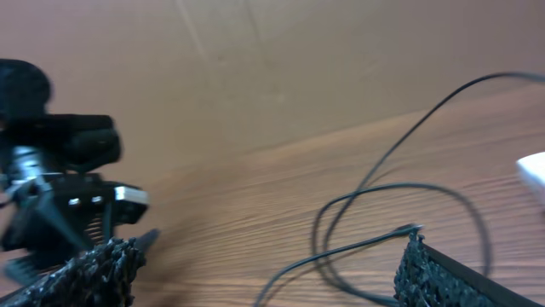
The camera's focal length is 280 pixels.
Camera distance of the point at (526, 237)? Approximately 25.8cm.
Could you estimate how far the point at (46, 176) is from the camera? 26.5cm, roughly.
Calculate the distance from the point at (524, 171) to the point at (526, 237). That's roughly 8.2cm.
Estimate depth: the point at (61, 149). The depth is 33.0cm.
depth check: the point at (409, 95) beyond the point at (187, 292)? yes
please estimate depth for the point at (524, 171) Estimated at 30.2cm.
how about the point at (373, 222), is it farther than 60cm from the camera no
